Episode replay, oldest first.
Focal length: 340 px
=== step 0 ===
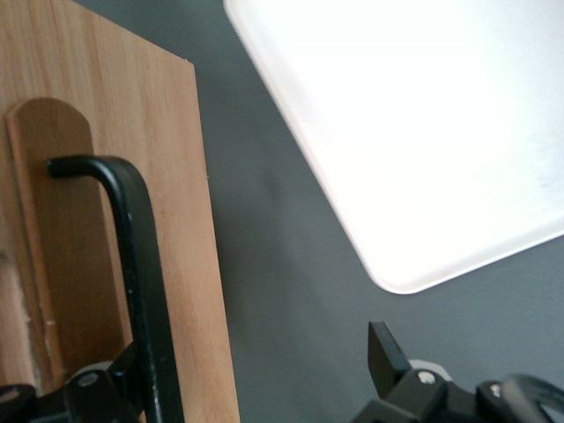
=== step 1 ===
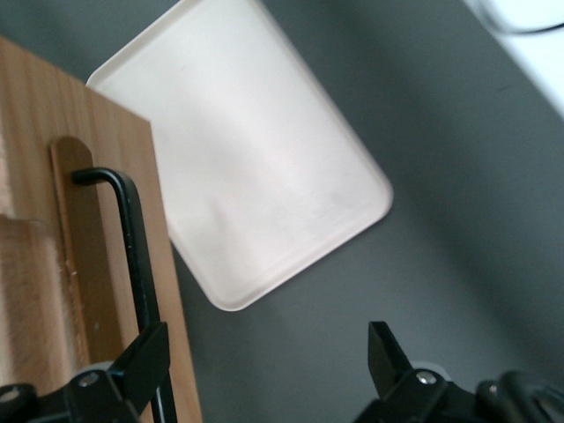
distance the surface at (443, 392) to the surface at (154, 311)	0.158 m
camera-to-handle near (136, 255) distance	0.192 m
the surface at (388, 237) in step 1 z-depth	0.434 m
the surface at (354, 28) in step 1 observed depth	0.440 m
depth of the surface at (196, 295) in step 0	0.193 m
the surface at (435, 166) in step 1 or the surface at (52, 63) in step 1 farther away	the surface at (52, 63) in step 1
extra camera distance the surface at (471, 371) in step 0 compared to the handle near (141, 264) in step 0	0.245 m
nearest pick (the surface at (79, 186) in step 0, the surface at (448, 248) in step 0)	the surface at (79, 186) in step 0
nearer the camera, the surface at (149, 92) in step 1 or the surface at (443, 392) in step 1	the surface at (443, 392) in step 1
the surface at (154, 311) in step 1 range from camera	0.195 m
